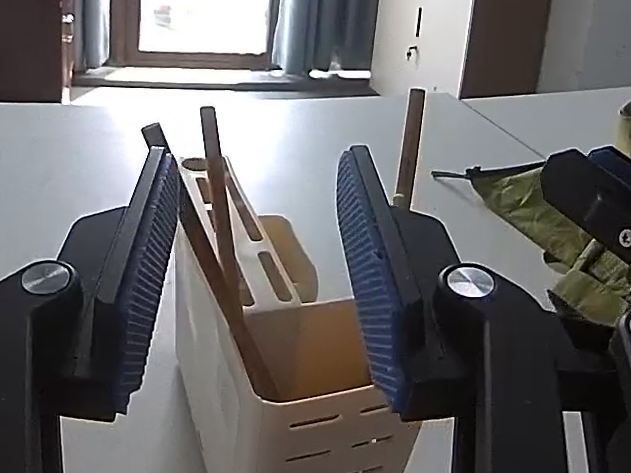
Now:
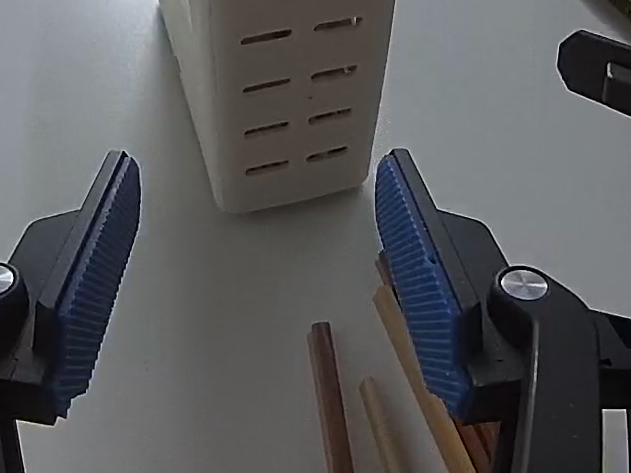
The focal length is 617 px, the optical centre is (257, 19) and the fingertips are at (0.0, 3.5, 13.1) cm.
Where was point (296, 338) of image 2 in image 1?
out of view
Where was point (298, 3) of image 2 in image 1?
[332, 465]
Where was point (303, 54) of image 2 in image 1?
out of view
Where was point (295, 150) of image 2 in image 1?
out of view
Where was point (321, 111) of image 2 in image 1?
out of view
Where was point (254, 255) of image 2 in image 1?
out of view
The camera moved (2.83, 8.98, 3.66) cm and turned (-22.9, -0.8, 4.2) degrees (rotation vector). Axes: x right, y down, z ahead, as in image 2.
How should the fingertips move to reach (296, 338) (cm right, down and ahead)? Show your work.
Match in image 1: out of view, so can't triangulate
Depth by eye ~ 22.4 cm
Right of the camera ~ 1.6 cm
Down from the camera ~ 12.8 cm
From the fingertips = (right, down, depth) - fingertips = (1.6, 12.8, 22.4) - (0.0, 3.5, 13.1) = (1.6, 9.3, 9.3) cm
Between the fingers? no
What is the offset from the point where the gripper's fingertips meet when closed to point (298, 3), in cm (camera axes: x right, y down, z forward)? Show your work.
Match in image 1: (332, 465)
Lens distortion: too large to triangulate
Depth by eye ~ 21.2 cm
Right of the camera = (x - centre x) * depth / focal length = (298 - 257) * 21.2 / 617 = 1.4 cm
Down from the camera = (y - centre y) * depth / focal length = (3 - 19) * 21.2 / 617 = -0.5 cm
From the fingertips = (right, down, depth) - fingertips = (1.4, -0.5, 21.2) - (0.0, 3.5, 13.1) = (1.4, -4.0, 8.1) cm
Between the fingers? no
